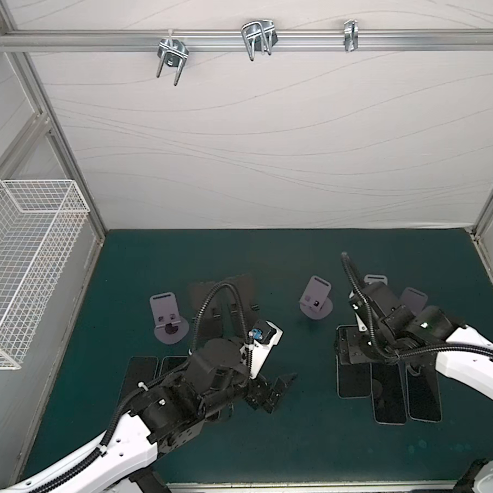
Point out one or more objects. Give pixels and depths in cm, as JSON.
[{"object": "black folding phone stand", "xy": [204, 296], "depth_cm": 95.7}, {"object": "purple round stand", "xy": [169, 324], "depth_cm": 96.9}]
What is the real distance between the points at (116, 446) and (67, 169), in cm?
81.4
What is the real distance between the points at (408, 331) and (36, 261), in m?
0.589
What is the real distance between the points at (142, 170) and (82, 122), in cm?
18.3
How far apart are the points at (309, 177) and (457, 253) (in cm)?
50.5
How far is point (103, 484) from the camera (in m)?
0.486
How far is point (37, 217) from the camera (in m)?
0.819
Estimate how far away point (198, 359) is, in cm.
55.9
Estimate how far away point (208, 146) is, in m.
1.046
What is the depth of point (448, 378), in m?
0.546
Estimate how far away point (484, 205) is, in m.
1.214
